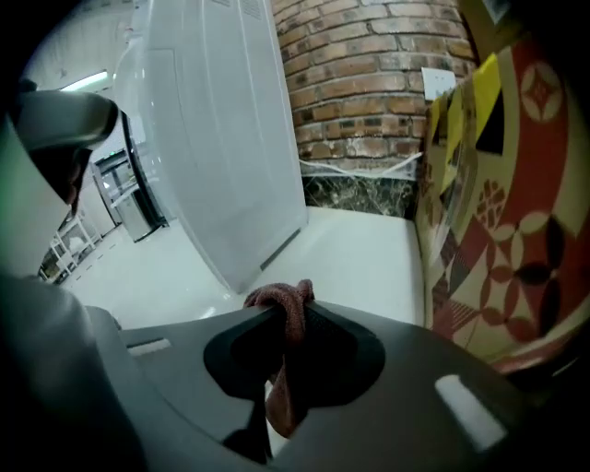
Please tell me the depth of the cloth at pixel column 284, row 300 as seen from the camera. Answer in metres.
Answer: Around 0.09 m
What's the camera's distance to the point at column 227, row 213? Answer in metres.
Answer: Around 0.21 m
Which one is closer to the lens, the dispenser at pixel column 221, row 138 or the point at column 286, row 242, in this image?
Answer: The dispenser at pixel column 221, row 138
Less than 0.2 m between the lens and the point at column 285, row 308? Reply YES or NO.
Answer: YES
